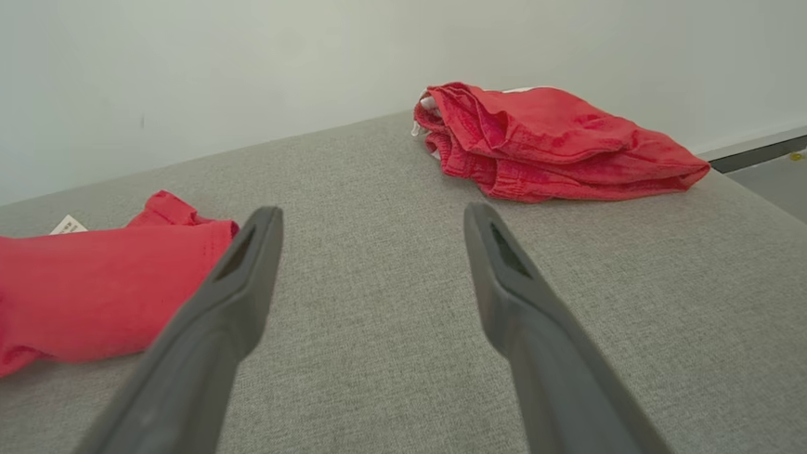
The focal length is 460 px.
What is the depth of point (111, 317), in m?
0.22
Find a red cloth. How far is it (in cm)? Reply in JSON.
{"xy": [531, 141], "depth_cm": 28.5}
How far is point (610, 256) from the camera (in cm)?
25.9
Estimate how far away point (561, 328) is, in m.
0.07
